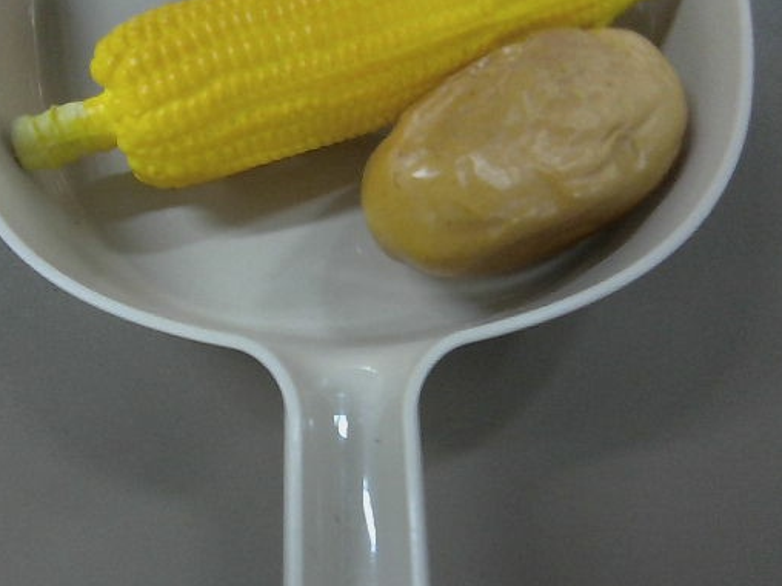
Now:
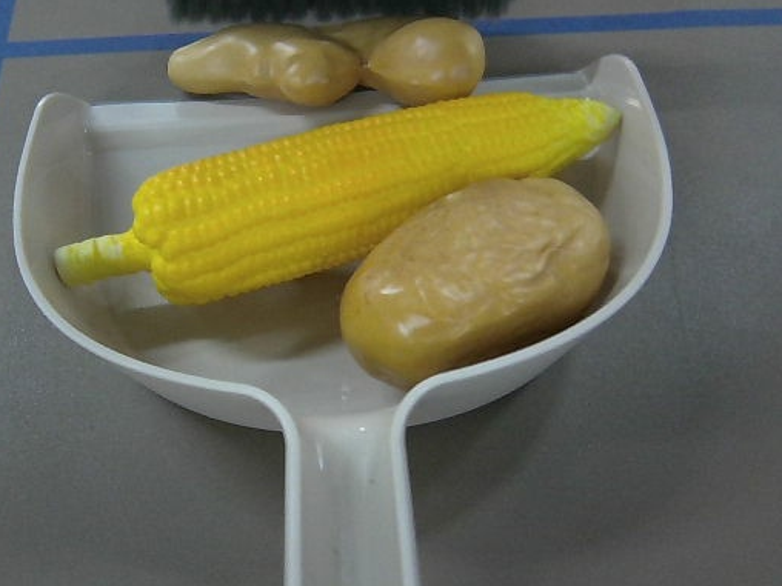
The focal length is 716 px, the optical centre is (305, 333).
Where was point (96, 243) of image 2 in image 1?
moved
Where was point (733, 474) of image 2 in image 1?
[723, 280]
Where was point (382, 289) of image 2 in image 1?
moved
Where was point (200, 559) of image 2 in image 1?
[191, 415]
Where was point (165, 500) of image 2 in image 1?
[146, 361]
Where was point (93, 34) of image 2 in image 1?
out of view
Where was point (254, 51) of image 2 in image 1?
out of view
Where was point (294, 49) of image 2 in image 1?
out of view
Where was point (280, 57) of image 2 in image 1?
out of view
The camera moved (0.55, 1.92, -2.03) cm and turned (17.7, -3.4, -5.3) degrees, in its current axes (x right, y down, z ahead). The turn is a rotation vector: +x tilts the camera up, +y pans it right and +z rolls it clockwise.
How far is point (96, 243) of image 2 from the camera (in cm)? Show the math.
Same point in image 1: it moved, so can't triangulate
Depth ≈ 24.2 cm
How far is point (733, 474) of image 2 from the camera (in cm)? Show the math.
Same point in image 1: (723, 280)
Lens distortion: small
With the camera's turn undone = (723, 280) rotated by (-17.7, 3.4, 5.3) degrees = (791, 551)
Parallax in y = 551 − 474 = 77 px
Pixels from centre = 551 − 333 = 218 px
Depth = (focal length × move down − pixels from centre × move ahead) / parallax = (716 × 1.92 − 218 × (-2.03)) / 77 = (1374.72 − (-442.54)) / 77 = 1817.26 / 77 = 23.6 cm
